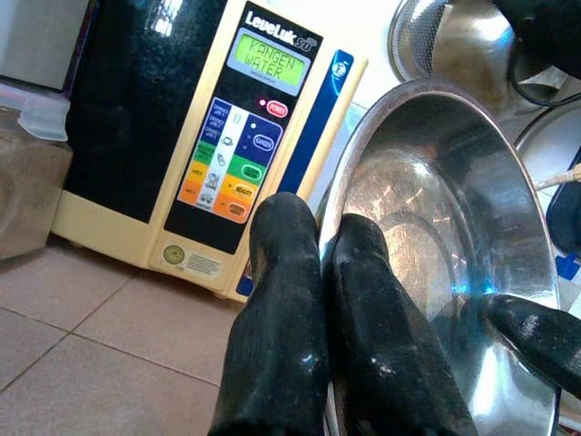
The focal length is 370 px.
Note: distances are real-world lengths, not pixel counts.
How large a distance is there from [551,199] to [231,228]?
472 mm

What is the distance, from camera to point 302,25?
31.9 cm

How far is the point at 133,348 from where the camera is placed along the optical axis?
27.1cm

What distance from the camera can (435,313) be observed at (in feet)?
0.599

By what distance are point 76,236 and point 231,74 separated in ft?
0.665

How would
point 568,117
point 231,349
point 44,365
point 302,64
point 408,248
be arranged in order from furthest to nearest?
point 568,117 → point 302,64 → point 44,365 → point 408,248 → point 231,349

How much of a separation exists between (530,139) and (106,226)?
1.778 feet

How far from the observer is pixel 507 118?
0.477 meters

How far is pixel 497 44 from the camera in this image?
1.368 ft

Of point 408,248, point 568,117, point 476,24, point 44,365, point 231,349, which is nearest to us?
point 231,349

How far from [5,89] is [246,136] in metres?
0.174

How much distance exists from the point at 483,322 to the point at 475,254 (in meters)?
0.035

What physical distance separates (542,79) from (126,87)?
0.460 m

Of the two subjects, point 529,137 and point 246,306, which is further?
point 529,137

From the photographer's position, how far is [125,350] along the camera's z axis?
0.265 metres

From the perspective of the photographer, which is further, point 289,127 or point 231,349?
point 289,127

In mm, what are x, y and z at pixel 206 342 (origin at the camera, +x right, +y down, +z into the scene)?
(-76, 110, 317)

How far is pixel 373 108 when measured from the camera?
0.360ft

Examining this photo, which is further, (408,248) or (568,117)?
(568,117)

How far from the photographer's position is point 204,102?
32.2cm

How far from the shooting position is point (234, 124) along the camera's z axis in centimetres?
32.9

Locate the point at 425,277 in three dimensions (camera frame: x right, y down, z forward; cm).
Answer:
(6.6, 3.0, 18.2)

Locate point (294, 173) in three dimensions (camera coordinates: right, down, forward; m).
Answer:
(0.001, -0.041, 0.347)
